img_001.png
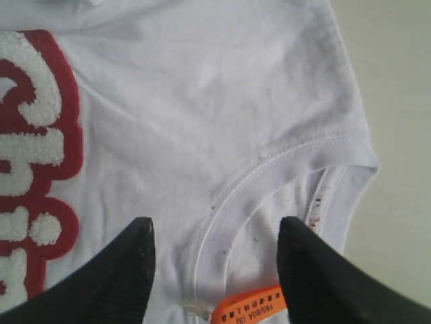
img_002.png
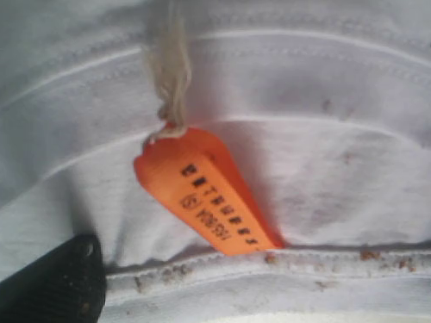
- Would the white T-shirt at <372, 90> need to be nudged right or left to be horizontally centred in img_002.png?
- left
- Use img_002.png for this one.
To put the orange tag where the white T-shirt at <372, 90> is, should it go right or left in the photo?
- right
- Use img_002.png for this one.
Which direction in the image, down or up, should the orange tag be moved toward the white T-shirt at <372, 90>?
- up
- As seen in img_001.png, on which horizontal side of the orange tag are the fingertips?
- left
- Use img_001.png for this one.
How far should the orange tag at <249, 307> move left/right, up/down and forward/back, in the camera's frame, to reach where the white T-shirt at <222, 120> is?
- left: 0.6 inches, then up: 4.1 inches, then forward: 0.4 inches
